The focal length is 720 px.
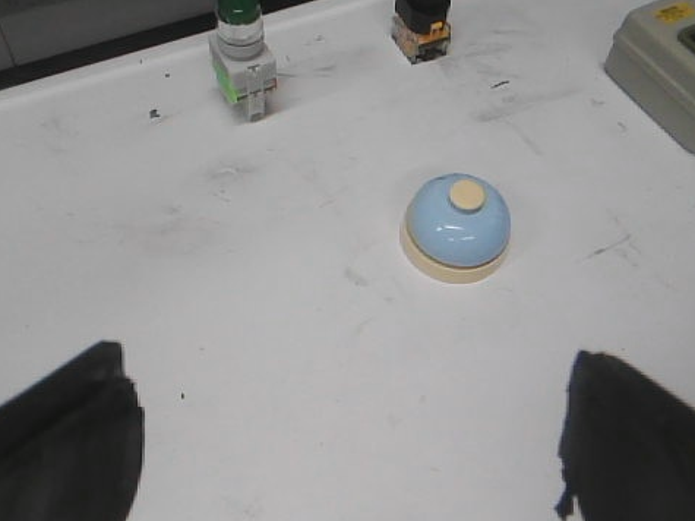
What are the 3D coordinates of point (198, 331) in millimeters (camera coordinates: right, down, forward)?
(-78, 37, 380)

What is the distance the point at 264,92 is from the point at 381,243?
0.121 m

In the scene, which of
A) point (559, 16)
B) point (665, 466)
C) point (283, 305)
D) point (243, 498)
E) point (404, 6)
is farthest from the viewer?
point (559, 16)

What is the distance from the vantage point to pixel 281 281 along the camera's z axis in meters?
0.400

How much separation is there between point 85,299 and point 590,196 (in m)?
0.302

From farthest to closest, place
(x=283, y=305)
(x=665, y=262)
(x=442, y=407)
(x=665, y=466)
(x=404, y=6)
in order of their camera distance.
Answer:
(x=404, y=6) > (x=665, y=262) > (x=283, y=305) > (x=442, y=407) > (x=665, y=466)

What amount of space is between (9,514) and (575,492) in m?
0.074

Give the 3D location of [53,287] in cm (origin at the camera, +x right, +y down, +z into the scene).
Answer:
(-15.7, 1.4, 38.9)

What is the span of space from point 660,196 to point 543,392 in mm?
162

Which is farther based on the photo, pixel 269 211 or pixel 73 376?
pixel 269 211

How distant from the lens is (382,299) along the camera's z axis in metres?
0.397

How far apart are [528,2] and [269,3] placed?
0.197m

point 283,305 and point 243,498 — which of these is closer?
point 243,498

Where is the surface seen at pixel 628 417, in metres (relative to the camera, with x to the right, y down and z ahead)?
(0.036, 0.020, 0.093)

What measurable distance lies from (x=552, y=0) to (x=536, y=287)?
0.261 metres

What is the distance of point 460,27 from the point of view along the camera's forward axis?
52.3 cm

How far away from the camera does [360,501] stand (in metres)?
0.338

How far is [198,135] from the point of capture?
0.453 m

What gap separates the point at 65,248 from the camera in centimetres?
40.2

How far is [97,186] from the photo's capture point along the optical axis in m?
0.426

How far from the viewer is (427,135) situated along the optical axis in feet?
1.525

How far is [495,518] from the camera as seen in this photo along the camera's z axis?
13.28 inches
